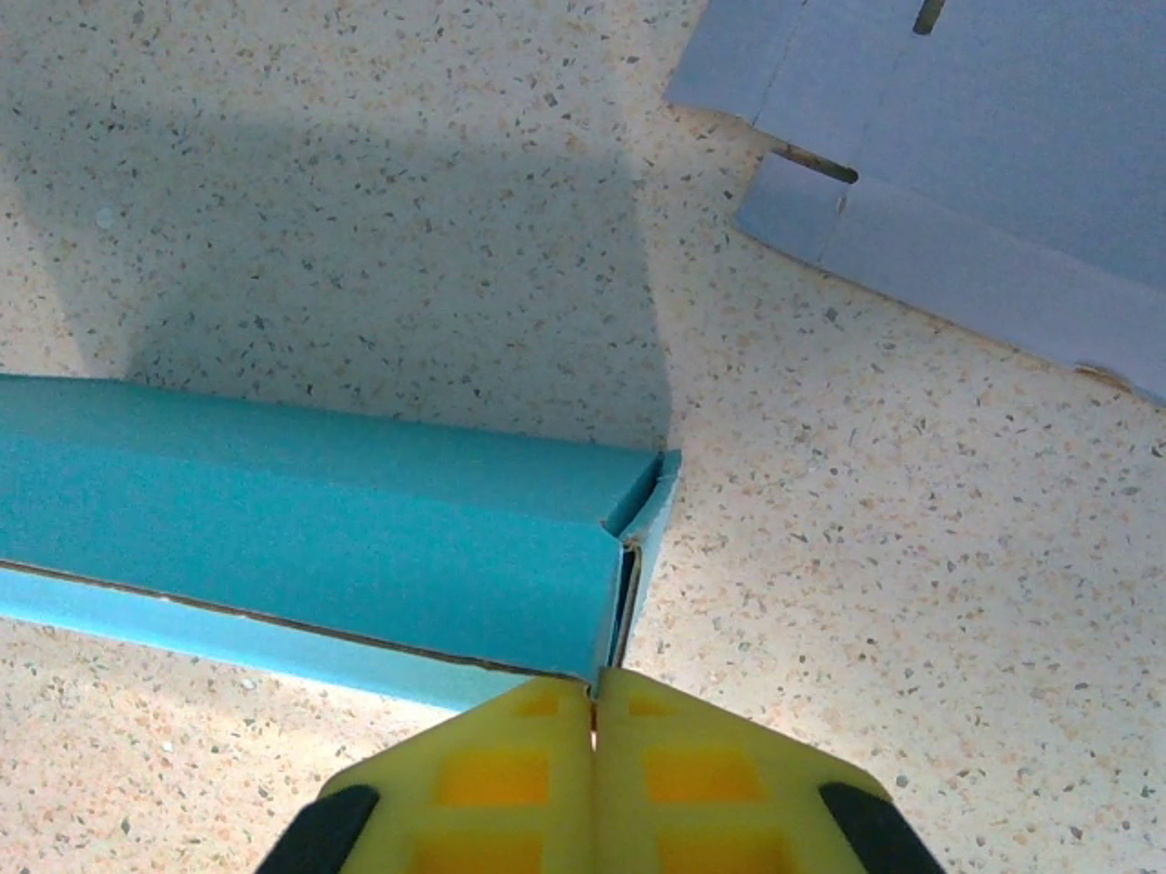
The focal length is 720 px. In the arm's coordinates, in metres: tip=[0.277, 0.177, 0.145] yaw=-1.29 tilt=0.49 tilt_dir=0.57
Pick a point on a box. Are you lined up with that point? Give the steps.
Box: pixel (423, 563)
Going straight down, the gripper lands at: (658, 555)
Gap right in the image ≈ -0.029 m
Gap up in the image ≈ 0.017 m
Image right, in the arm's axes = (cos(yaw), sin(yaw)) = (cos(-1.29), sin(-1.29)) = (0.277, -0.961)
Image up, in the arm's axes = (-sin(yaw), cos(yaw)) = (0.961, 0.277)
Move = gap right × image right + gap up × image up = -0.029 × (0.277, -0.961) + 0.017 × (0.961, 0.277) = (0.008, 0.033) m
Goal = tip + move = (0.277, 0.177) + (0.008, 0.033) = (0.285, 0.210) m
Distance to move = √(0.008² + 0.033²) = 0.034 m
Lined up (within 0.02 m)? 0.034 ≥ 0.02, so no
